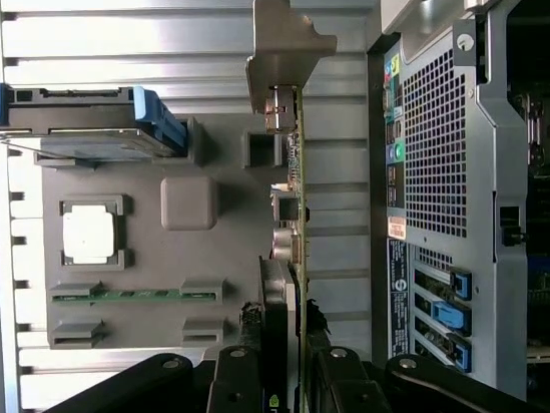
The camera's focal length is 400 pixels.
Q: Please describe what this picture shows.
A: A black gripper holds an expansion card with a metal bracket over a dark grey tray of computer parts, beside a computer case.
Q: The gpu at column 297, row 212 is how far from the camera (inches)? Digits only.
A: 5.7
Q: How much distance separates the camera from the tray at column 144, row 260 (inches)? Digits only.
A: 13.5
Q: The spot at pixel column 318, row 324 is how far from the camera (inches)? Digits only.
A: 5.5
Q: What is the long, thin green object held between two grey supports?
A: A stick of computer memory
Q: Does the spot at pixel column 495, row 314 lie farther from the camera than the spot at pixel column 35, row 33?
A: no
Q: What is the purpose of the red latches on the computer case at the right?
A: The latches visible on the computer case are blue, not red.
